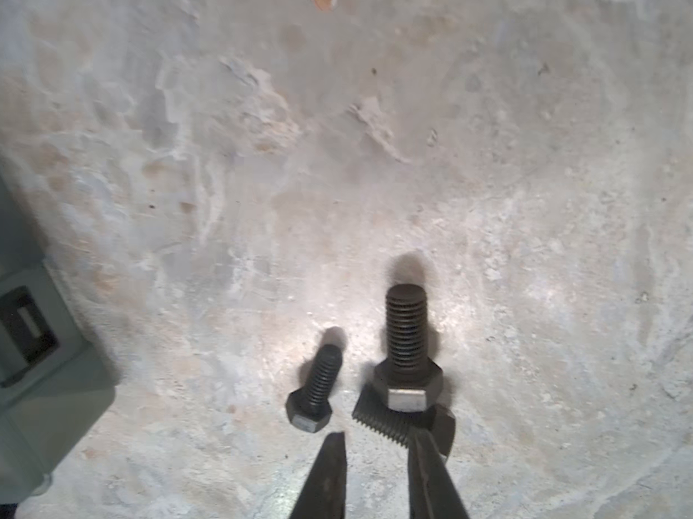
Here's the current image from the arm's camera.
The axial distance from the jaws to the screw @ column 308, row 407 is 48 mm.
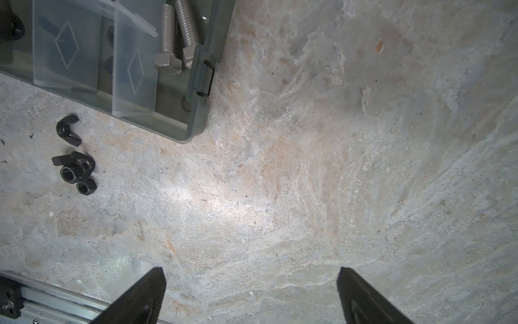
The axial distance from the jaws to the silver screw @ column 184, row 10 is 143 mm.
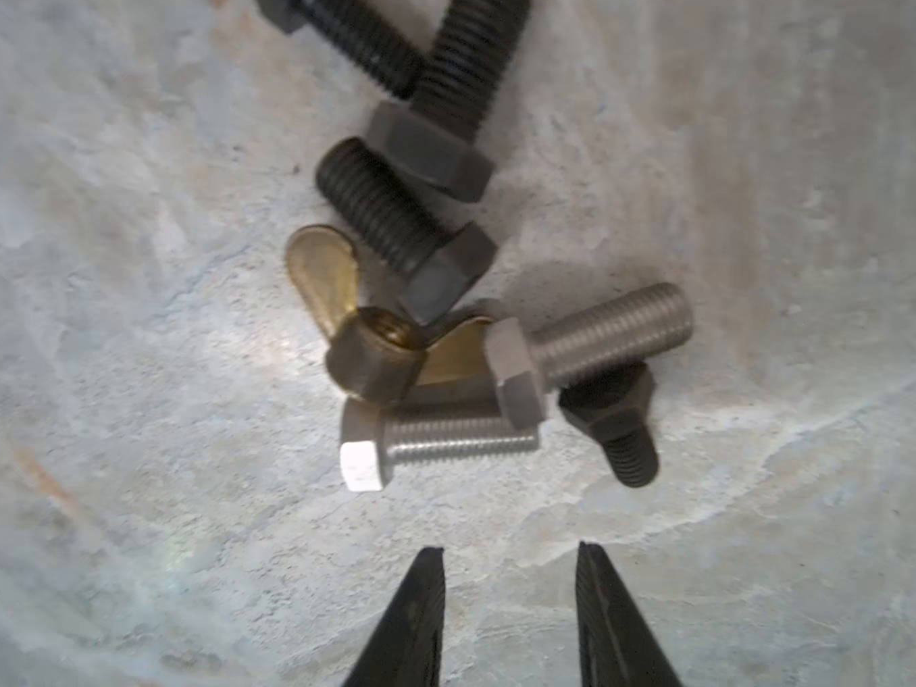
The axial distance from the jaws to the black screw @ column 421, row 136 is 30 mm.
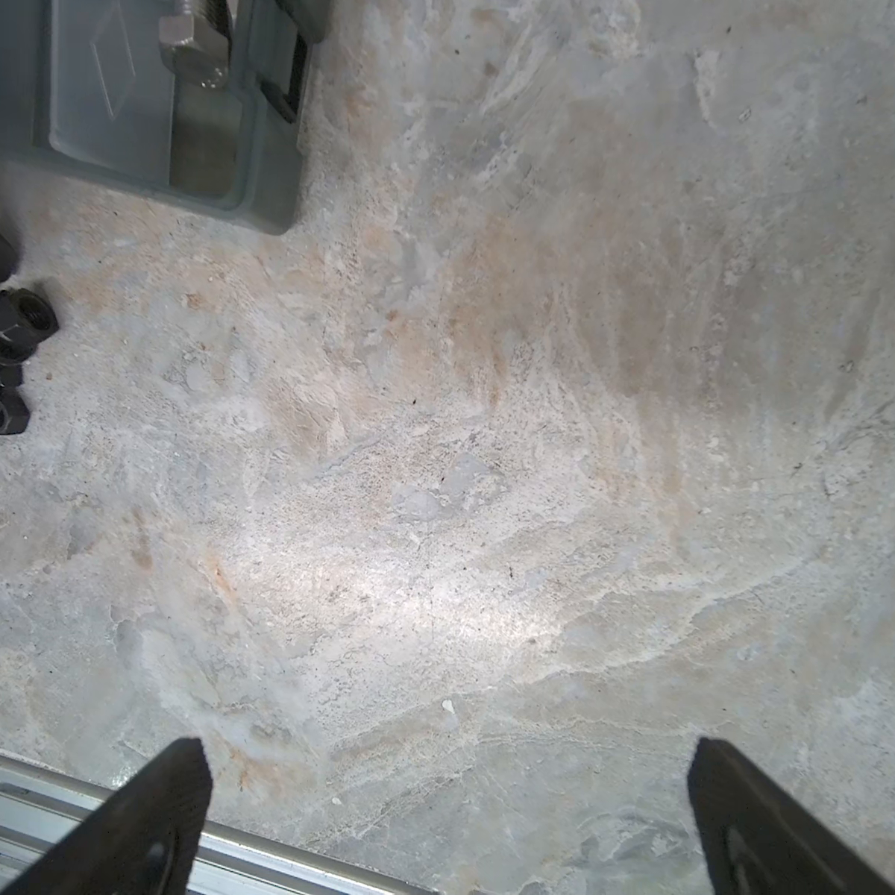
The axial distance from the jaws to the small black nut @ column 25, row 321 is 177 mm.
